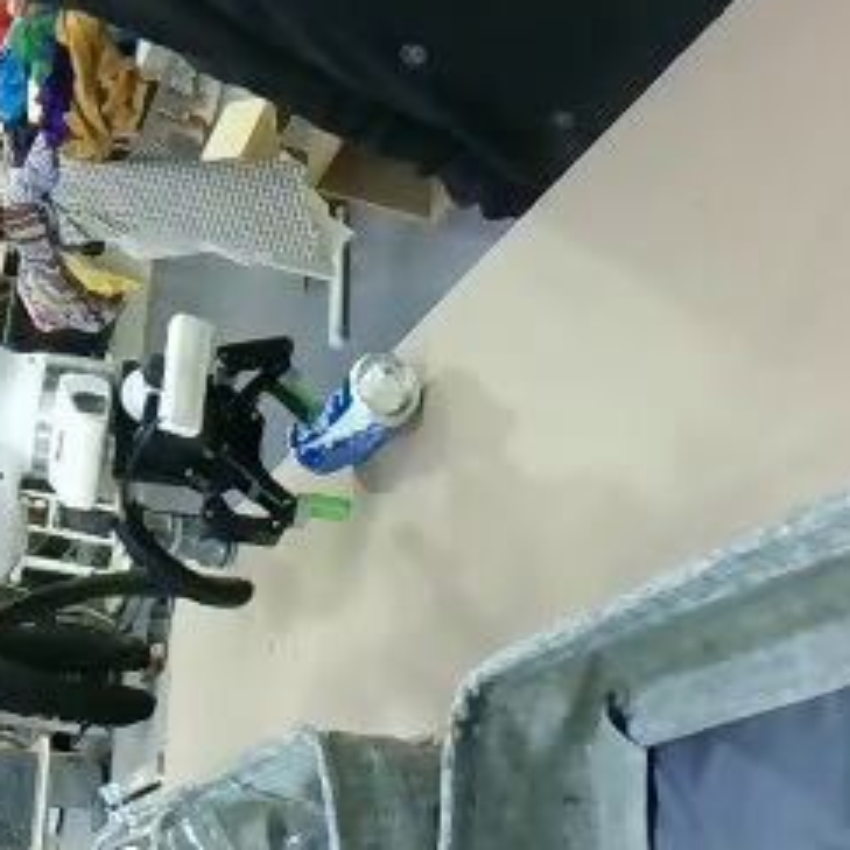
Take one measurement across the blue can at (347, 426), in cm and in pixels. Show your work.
Real size ≈ 10.3 cm
Edges: (307, 467), (409, 365)
Size in pixels = √((409 − 307)² + (467 − 365)²) = 144 px
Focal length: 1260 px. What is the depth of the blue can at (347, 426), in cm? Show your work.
Depth = focal length × real size ÷ size in pixels = 1260 × 10.3 ÷ 144 = 90.1 cm
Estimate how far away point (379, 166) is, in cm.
288.8
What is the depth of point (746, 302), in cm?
52.6
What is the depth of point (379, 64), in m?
0.675
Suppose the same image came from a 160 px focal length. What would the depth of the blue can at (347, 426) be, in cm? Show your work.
Depth = focal length × real size ÷ size in pixels = 160 × 10.3 ÷ 144 = 11.4 cm
